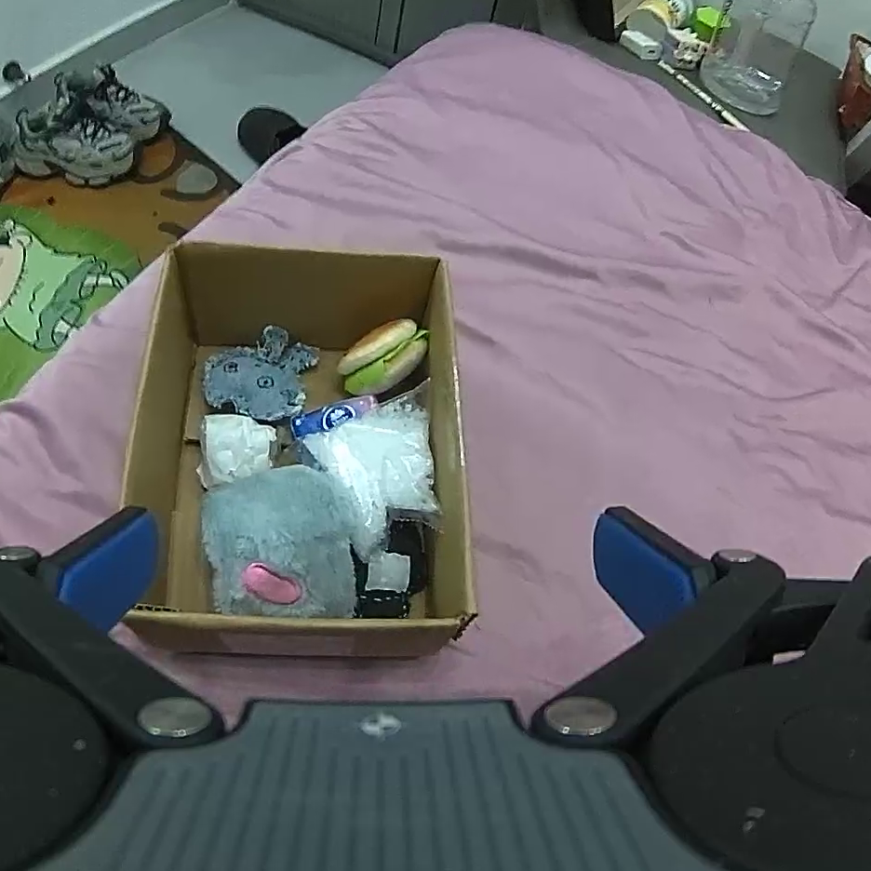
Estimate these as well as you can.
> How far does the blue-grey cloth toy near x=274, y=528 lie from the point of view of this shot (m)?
It's roughly 0.277 m from the lens.
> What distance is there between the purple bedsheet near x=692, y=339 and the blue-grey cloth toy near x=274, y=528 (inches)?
About 13.6 in, straight-line.
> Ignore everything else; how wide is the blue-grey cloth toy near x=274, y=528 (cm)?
I'd say 6.4 cm.
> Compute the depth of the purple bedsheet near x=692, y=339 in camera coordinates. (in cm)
Somewhere near 47.3 cm.
